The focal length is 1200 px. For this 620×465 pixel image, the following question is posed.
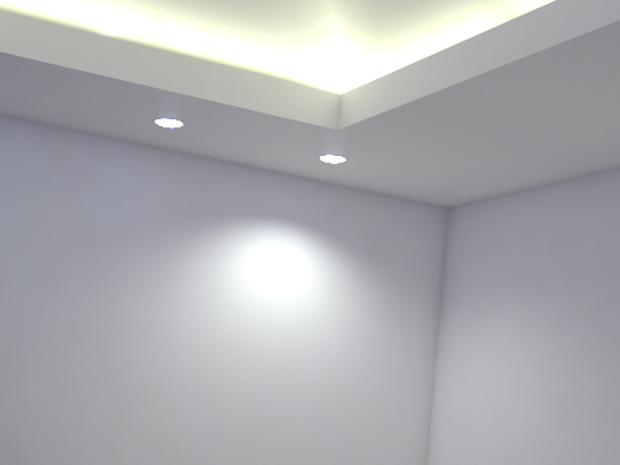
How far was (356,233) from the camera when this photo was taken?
6.09 m

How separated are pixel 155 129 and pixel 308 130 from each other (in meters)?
0.68

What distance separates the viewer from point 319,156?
18.2 ft

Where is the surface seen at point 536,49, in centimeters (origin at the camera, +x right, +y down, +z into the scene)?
(72, -58, 407)

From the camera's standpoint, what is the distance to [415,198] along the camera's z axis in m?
6.23

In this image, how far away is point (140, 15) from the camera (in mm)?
4754

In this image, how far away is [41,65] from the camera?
454 cm

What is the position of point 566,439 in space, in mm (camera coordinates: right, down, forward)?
(1124, 911, 5306)

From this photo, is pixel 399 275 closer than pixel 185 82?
No

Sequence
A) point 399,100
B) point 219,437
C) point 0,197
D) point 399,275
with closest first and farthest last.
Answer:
point 399,100
point 0,197
point 219,437
point 399,275

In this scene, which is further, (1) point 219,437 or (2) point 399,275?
(2) point 399,275

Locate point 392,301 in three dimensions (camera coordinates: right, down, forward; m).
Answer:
(0.42, 0.35, 6.15)

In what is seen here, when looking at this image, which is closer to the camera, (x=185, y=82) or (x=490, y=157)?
(x=185, y=82)

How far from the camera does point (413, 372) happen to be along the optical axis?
6.16 m

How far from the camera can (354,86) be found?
17.3ft

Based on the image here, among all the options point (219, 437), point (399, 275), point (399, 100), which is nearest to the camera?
point (399, 100)

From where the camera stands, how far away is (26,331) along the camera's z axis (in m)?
5.17

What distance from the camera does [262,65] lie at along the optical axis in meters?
5.09

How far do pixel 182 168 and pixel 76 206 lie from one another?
22.0 inches

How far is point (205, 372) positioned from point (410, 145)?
139 cm

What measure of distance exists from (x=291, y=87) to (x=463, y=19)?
80 centimetres

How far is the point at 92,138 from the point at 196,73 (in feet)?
2.80

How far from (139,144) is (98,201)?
0.34 m
